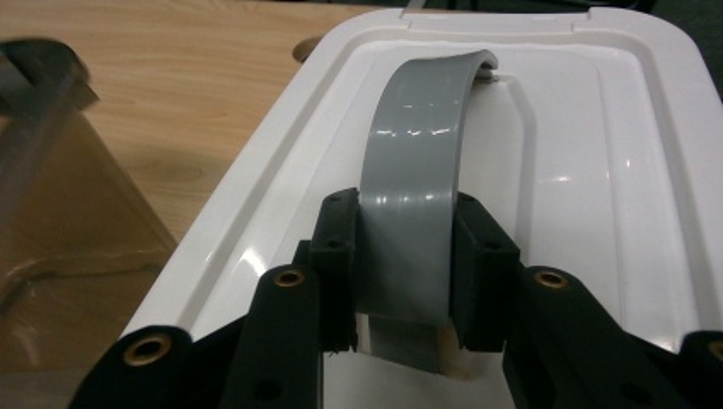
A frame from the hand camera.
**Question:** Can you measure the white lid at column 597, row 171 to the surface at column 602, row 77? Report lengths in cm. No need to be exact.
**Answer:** 7 centimeters.

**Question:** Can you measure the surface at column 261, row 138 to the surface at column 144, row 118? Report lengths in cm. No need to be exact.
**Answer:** 20 centimeters.

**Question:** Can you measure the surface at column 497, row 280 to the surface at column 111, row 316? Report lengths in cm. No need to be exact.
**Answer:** 22 centimeters.

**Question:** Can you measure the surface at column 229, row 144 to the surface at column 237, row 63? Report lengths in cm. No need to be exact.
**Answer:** 11 centimeters.

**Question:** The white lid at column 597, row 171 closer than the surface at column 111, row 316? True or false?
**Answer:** True.

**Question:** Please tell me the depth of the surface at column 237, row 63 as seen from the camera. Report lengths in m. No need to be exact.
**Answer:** 0.35 meters.

